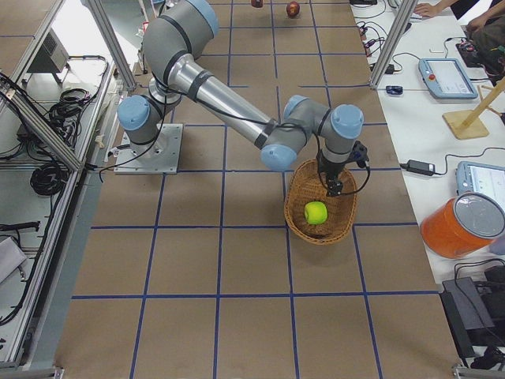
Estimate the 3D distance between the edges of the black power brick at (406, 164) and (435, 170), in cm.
12.3
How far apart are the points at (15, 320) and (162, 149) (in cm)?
125.4
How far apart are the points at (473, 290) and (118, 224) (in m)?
1.232
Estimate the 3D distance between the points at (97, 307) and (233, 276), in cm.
44.4
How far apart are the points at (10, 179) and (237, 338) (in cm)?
195.3
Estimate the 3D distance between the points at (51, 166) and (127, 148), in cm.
110.1
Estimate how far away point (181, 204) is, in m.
1.115
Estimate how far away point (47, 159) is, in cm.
194.3
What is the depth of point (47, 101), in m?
2.289
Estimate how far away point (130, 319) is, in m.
0.913
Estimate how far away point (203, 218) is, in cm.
108.3
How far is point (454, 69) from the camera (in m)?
1.554
